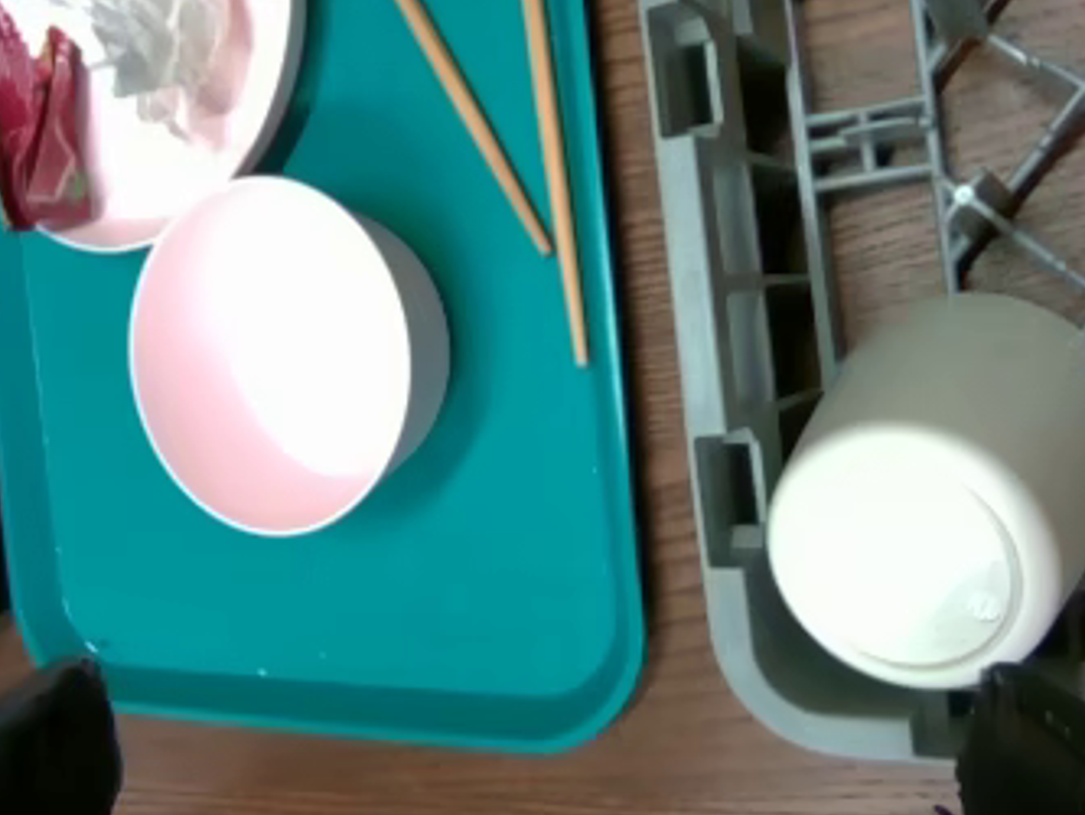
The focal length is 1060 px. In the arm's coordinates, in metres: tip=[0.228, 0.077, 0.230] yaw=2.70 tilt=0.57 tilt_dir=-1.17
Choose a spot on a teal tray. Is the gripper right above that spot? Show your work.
Teal tray: at (438, 624)
Where the gripper would land: (812, 473)
Offset right in the image: about -0.155 m
Offset up in the image: about -0.091 m
Image right, in the arm's axes = (cos(yaw), sin(yaw)) = (cos(2.70), sin(2.70)) = (-0.904, 0.427)
Image up, in the arm's axes = (-sin(yaw), cos(yaw)) = (-0.427, -0.904)
Move = offset right * image right + offset up * image up = -0.155 * (-0.904, 0.427) + (-0.091) * (-0.427, -0.904) = (0.179, 0.016) m
Goal = tip + move = (0.228, 0.077) + (0.179, 0.016) = (0.407, 0.093) m
Distance to move = sqrt(0.179^2 + 0.016^2) = 0.180 m
Lined up (within 0.02 m)? 0.180 >= 0.02, so no
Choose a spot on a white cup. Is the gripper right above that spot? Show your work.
White cup: at (959, 471)
Where the gripper would land: (812, 473)
Offset right in the image: about 0.026 m
Offset up in the image: about 0.003 m
Image right, in the arm's axes = (cos(yaw), sin(yaw)) = (cos(2.70), sin(2.70)) = (-0.904, 0.427)
Image up, in the arm's axes = (-sin(yaw), cos(yaw)) = (-0.427, -0.904)
Move = offset right * image right + offset up * image up = 0.026 * (-0.904, 0.427) + 0.003 * (-0.427, -0.904) = (-0.025, 0.008) m
Goal = tip + move = (0.228, 0.077) + (-0.025, 0.008) = (0.203, 0.085) m
Distance to move = sqrt((-0.025)^2 + 0.008^2) = 0.026 m
Lined up (within 0.02 m)? 0.026 >= 0.02, so no
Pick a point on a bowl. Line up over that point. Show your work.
Bowl: at (288, 304)
Where the gripper would land: (812, 473)
Offset right in the image: about -0.212 m
Offset up in the image: about 0.025 m
Image right, in the arm's axes = (cos(yaw), sin(yaw)) = (cos(2.70), sin(2.70)) = (-0.904, 0.427)
Image up, in the arm's axes = (-sin(yaw), cos(yaw)) = (-0.427, -0.904)
Move = offset right * image right + offset up * image up = -0.212 * (-0.904, 0.427) + 0.025 * (-0.427, -0.904) = (0.181, -0.113) m
Goal = tip + move = (0.228, 0.077) + (0.181, -0.113) = (0.409, -0.036) m
Distance to move = sqrt(0.181^2 + (-0.113)^2) = 0.213 m
Lined up already (within 0.02 m)? 0.213 >= 0.02, so no
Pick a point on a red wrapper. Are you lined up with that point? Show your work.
Red wrapper: at (17, 86)
Where the gripper would land: (812, 473)
Offset right in the image: about -0.342 m
Offset up in the image: about 0.112 m
Image right, in the arm's axes = (cos(yaw), sin(yaw)) = (cos(2.70), sin(2.70)) = (-0.904, 0.427)
Image up, in the arm's axes = (-sin(yaw), cos(yaw)) = (-0.427, -0.904)
Move = offset right * image right + offset up * image up = -0.342 * (-0.904, 0.427) + 0.112 * (-0.427, -0.904) = (0.261, -0.247) m
Goal = tip + move = (0.228, 0.077) + (0.261, -0.247) = (0.489, -0.170) m
Distance to move = sqrt(0.261^2 + (-0.247)^2) = 0.359 m
Lined up (within 0.02 m)? 0.359 >= 0.02, so no
